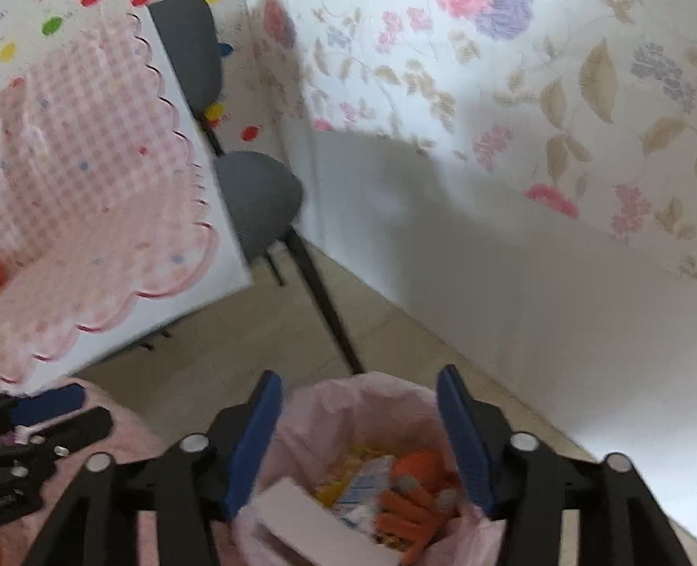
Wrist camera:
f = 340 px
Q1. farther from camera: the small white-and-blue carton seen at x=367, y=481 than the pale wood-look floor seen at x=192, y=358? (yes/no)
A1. No

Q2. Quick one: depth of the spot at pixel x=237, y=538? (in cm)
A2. Around 25.5cm

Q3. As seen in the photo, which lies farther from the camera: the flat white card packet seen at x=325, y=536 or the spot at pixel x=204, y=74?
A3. The spot at pixel x=204, y=74

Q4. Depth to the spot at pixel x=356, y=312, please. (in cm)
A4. Around 84.5cm

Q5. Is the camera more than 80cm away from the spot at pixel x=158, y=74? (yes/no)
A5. No

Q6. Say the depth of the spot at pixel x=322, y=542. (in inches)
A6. Around 11.0in

